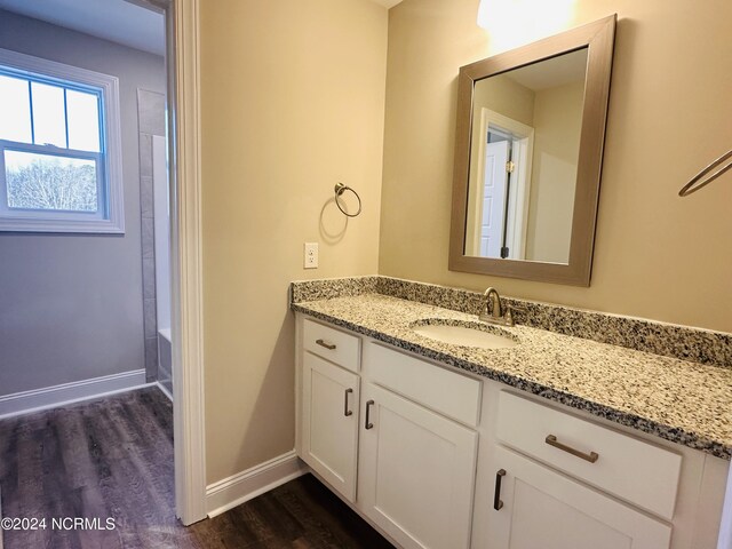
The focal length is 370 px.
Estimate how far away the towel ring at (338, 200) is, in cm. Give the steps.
Edge pixels: (339, 182), (355, 217)
Actual size ≈ 18.9 cm
Size in the image = √((355 - 339)² + (217 - 182)²) = 38 px
Distance from the camera = focal length · actual size / size in the image = 370 · 18.9 / 38 = 184.0 cm
